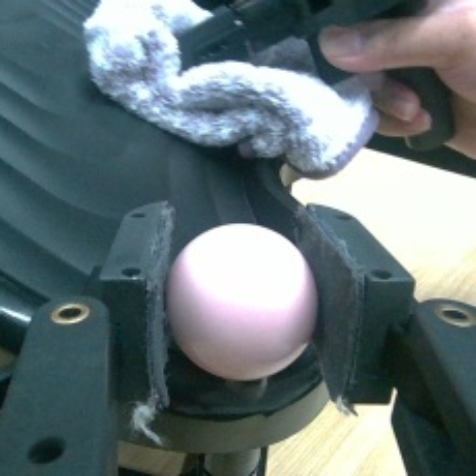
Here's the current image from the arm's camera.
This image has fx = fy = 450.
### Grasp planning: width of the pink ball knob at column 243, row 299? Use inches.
1.2

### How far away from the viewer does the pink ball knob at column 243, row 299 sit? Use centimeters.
8.5

